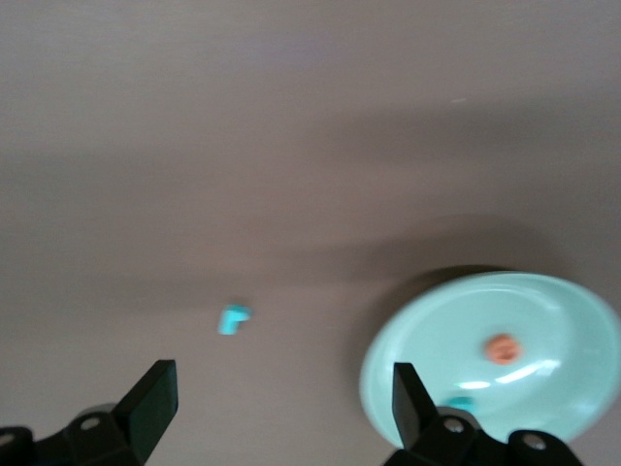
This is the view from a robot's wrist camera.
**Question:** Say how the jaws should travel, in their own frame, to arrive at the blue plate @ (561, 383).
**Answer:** 222 millimeters to the right / 83 millimeters down / 140 millimeters forward

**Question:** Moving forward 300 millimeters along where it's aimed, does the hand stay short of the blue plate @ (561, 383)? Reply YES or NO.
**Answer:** NO

